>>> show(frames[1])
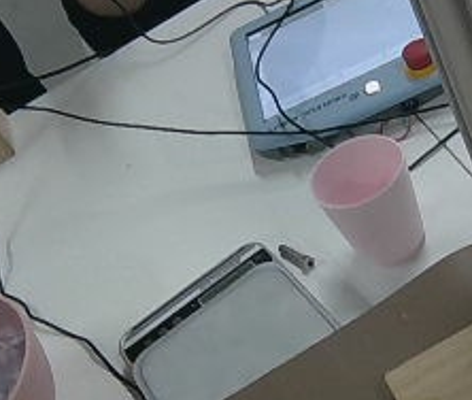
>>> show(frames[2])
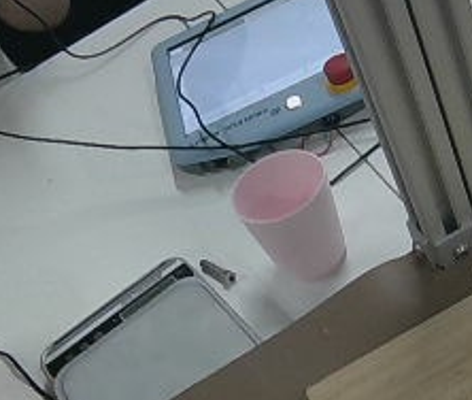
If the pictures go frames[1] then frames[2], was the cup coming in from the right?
yes
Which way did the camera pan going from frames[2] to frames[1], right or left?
left
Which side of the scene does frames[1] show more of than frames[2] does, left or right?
left
